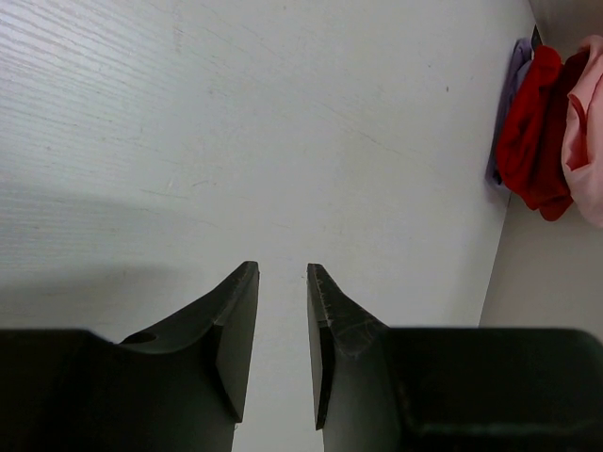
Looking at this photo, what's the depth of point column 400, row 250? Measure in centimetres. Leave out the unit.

43

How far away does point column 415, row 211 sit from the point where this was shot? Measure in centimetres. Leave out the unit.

43

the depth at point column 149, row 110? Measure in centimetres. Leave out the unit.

19

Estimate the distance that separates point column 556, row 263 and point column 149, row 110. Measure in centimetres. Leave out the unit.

78

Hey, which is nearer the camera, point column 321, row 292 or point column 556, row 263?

point column 321, row 292

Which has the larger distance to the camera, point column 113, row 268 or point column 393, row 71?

point column 393, row 71

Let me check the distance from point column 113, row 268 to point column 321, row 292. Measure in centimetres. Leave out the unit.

14

